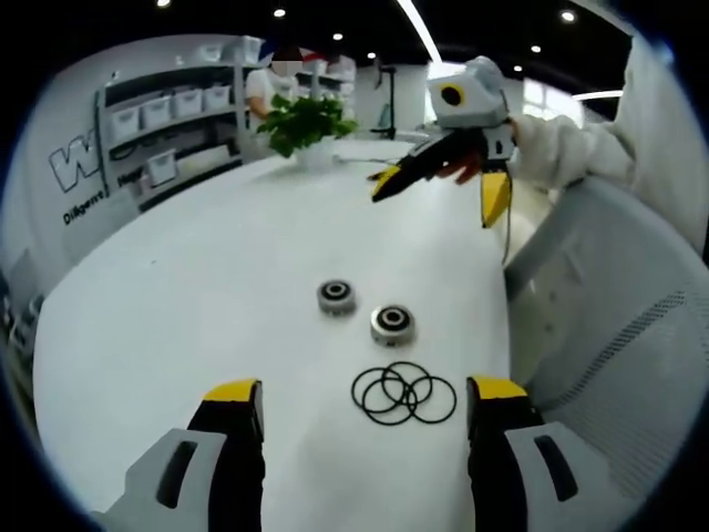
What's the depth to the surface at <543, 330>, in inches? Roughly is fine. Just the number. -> 39
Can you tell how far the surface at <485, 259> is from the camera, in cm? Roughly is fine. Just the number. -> 33
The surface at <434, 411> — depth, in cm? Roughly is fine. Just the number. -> 16
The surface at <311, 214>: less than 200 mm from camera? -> no
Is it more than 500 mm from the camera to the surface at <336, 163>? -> yes
